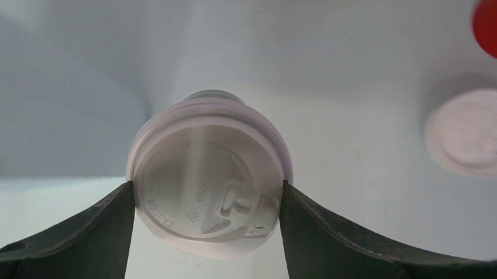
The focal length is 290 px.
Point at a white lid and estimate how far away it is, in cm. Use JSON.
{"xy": [461, 123], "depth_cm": 32.4}
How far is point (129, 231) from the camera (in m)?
0.131
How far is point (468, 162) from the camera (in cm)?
32.4
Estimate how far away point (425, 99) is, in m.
0.359
